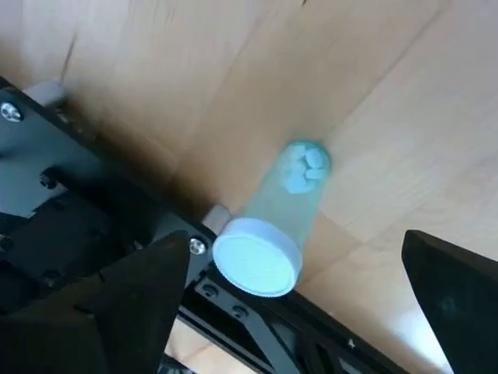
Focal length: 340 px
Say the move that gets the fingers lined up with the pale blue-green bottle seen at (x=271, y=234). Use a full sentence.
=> Depth aside, aligning with the pale blue-green bottle seen at (x=271, y=234) needs a move of 0.008 m left and 0.011 m up.
